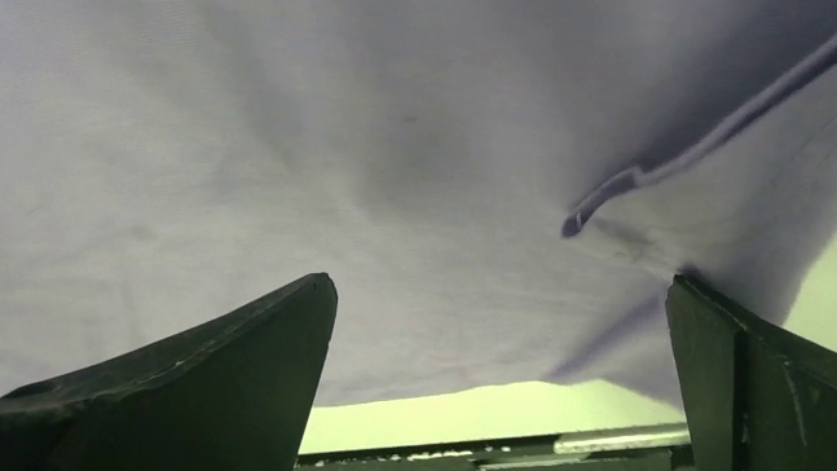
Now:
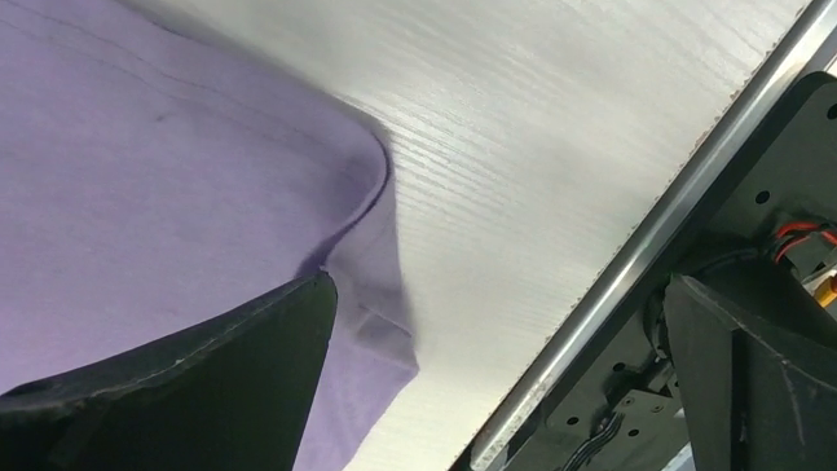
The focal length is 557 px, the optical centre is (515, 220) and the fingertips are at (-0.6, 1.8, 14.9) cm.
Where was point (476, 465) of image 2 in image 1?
[561, 446]
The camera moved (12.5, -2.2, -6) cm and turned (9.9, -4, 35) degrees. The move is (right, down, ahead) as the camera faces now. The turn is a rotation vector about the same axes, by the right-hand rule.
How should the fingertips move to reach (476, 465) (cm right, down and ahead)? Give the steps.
Same point in image 1: (561, 446)
Lens distortion: small
With the camera's turn undone = (561, 446) rotated by (-9.9, 4, -35) degrees = (768, 477)
Disparity in x = 768 - 476 = 292 px
Pixels from centre = 768 - 515 = 253 px
Depth = (focal length * move right - pixels from centre * move ahead) / disparity = (557 * 12.5 - 253 * (-6)) / 292 = (6962.5 - (-1518)) / 292 = 8480.5 / 292 = 29.0 cm
Right of the camera = (x - centre x) * depth / focal length = (476 - 515) * 29.0 / 557 = -2.0 cm
Down from the camera = (y - centre y) * depth / focal length = (465 - 220) * 29.0 / 557 = 12.8 cm
Offset = (right, down, depth) - fingertips = (-2.0, 12.8, 29.0) - (-0.6, 1.8, 14.9) = (-1.4, 11.0, 14.1) cm
Would closing now pinch that exact spot? no
